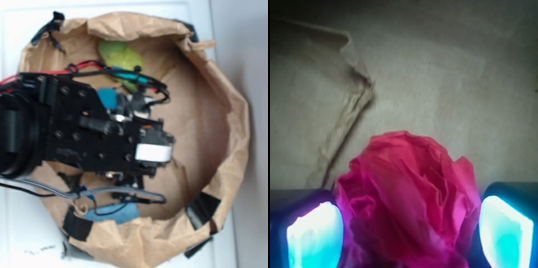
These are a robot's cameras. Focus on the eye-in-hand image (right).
Prompt: Which has the larger depth value, point 298,172 or point 527,79?
Response: point 527,79

Prompt: Measure how far point 351,53 and point 500,46 are from each other. Answer in inches.
Response: approximately 2.7 inches

Prompt: From the camera, how far is point 487,160? Answer in inches.
Response: approximately 3.3 inches

Prompt: Distance of point 469,83 from the lens? Answer in inches.
Response: approximately 3.4 inches

Prompt: Length of the straight line joining point 469,83 and point 322,115? Answer in inches.
Response: approximately 2.6 inches

Prompt: Guess how far point 351,53 is from the lens. Answer in inches.
Response: approximately 2.9 inches

